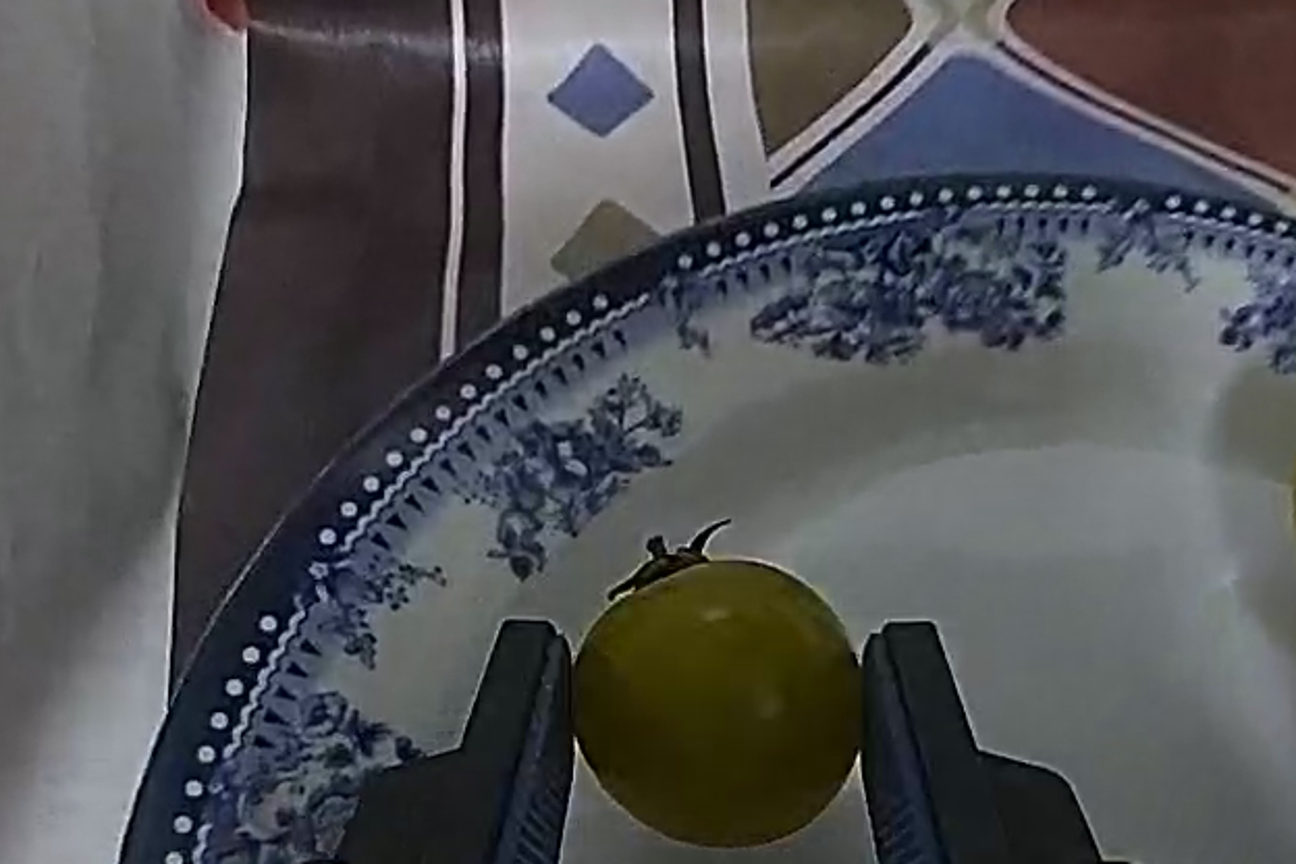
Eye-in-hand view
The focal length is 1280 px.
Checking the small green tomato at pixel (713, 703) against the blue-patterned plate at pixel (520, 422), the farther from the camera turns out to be the blue-patterned plate.
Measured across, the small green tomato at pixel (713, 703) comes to 3 centimetres.
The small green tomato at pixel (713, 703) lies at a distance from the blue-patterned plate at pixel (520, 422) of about 6 centimetres.
